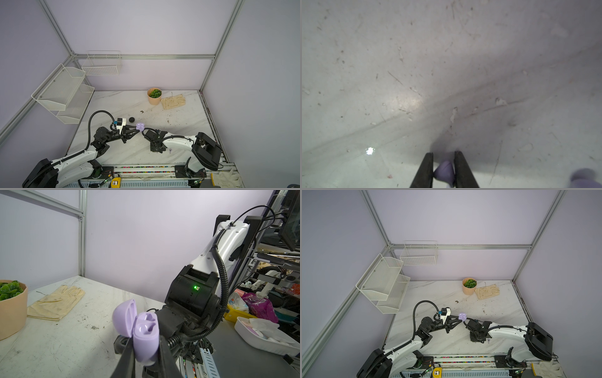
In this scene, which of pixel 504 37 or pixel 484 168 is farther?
pixel 484 168

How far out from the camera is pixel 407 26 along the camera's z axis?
0.07m

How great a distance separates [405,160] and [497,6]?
0.406 feet

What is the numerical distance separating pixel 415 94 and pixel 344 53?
5.4cm

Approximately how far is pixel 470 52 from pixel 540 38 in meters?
0.04

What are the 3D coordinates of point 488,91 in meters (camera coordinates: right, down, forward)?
(0.023, -0.002, 0.079)

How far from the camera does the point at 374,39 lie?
0.229ft

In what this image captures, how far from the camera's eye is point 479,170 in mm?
102

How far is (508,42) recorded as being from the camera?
7.0cm

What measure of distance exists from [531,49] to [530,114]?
0.04 metres

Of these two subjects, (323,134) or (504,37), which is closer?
(504,37)

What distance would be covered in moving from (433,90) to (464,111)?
26 mm

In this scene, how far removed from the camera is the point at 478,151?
9.6 cm

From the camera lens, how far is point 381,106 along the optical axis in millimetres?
85

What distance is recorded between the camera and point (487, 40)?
6.9 cm

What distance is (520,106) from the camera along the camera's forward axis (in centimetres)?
8.2

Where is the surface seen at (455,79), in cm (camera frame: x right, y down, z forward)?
(0.2, -0.9, 7.7)

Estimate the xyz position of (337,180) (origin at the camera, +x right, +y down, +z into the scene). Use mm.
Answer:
(-118, 83, 115)

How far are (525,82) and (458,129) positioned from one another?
5.3 centimetres

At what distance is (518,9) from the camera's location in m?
0.06
